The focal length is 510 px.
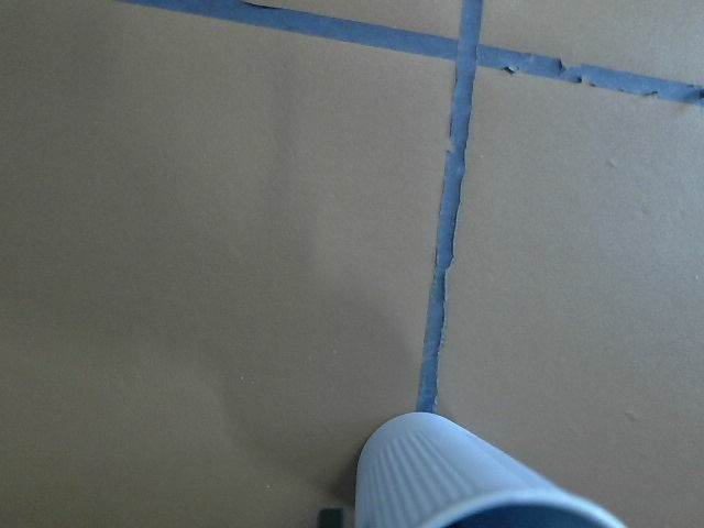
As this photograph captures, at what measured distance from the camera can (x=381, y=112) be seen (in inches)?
9.30

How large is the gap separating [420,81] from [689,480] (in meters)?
0.245

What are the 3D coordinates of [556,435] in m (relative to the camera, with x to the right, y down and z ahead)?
(0.100, 0.083, 0.252)

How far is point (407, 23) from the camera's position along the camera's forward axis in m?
0.237

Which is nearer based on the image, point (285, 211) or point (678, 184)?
point (285, 211)

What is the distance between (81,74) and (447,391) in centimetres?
21.5

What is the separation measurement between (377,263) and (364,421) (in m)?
0.074

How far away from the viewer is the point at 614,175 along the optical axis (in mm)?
255

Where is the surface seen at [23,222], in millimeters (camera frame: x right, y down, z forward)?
(-138, -19, 214)

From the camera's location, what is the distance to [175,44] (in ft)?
0.729

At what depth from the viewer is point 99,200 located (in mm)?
219

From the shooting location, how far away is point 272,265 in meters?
0.230

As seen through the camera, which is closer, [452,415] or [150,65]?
[150,65]

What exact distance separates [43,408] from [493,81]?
0.818ft

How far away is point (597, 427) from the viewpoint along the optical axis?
255mm

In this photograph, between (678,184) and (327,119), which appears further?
(678,184)

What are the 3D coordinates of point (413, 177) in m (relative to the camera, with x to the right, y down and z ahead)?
(0.028, -0.042, 0.239)

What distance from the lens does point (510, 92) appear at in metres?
0.246

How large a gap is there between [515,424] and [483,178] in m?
0.120

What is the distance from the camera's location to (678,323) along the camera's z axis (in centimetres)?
26.1

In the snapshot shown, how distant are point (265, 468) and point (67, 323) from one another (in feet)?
0.349
